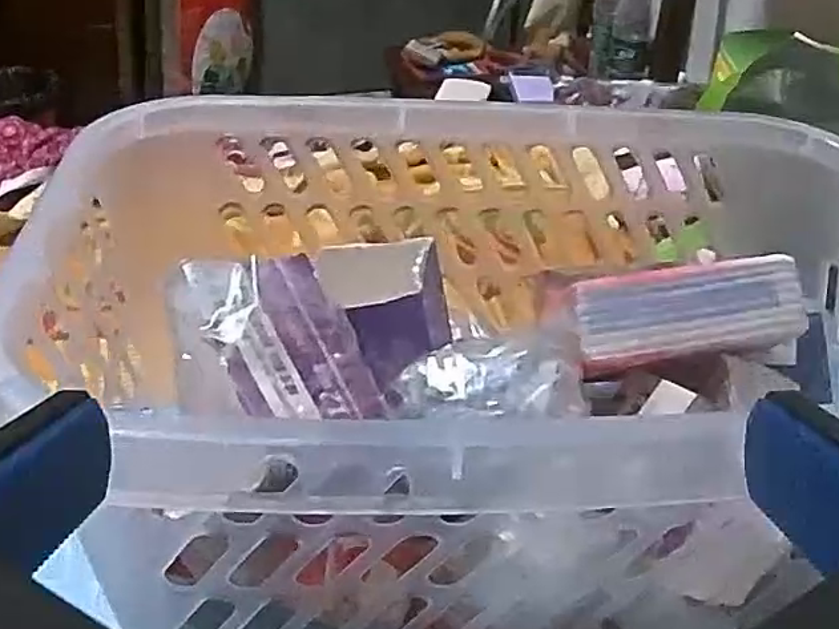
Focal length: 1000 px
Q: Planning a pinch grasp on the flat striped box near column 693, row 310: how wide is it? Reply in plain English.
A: Around 1.1 in, I'd say.
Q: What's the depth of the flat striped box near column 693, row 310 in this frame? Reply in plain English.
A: It's 11.5 in away.
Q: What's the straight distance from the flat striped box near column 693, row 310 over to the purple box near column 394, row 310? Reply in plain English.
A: Estimated: 3.5 in.
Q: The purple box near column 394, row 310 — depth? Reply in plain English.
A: The depth is 11.4 in.
